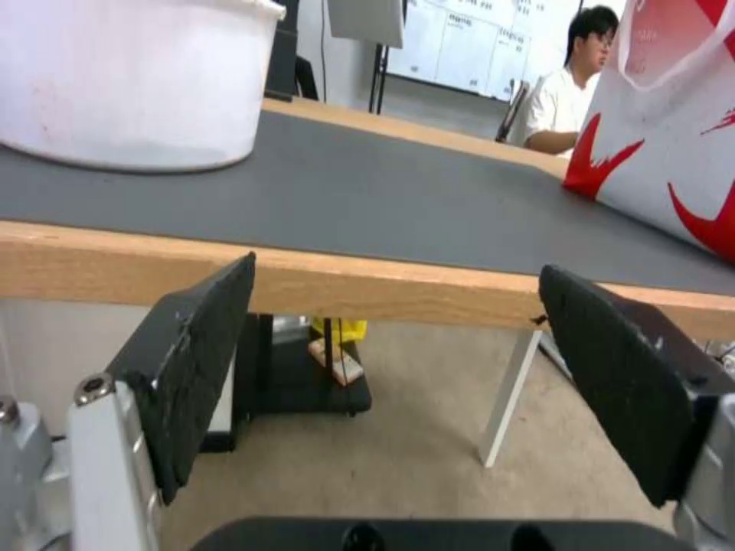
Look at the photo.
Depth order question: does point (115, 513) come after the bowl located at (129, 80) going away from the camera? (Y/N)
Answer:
N
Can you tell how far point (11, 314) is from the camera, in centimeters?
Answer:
The depth is 81.4 centimeters.
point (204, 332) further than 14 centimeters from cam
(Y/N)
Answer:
N
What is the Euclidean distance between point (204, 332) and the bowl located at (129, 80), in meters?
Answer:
About 0.179 meters.
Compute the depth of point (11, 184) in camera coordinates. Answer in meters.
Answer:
I'd say 0.196 meters.
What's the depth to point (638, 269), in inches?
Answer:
I'd estimate 12.6 inches.
